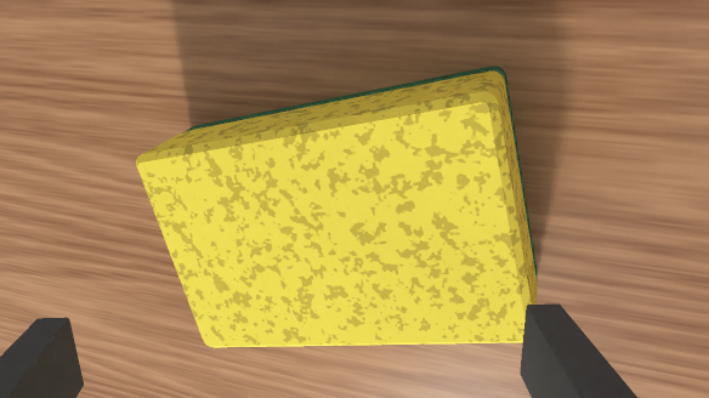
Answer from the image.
Along the camera's viewing axis, the sponge is 6.3 inches out.
Measured along the approach axis, the fingertips are short of point (555, 161) by 2.0 inches.
According to the wrist camera, point (555, 161) sits relative to the claw's center line at 1.1 inches up.
The planar move that aligns the end effector with the sponge is 0.5 inches to the right and 0.7 inches up.
Relative to my fingers, point (561, 154) is on my right.
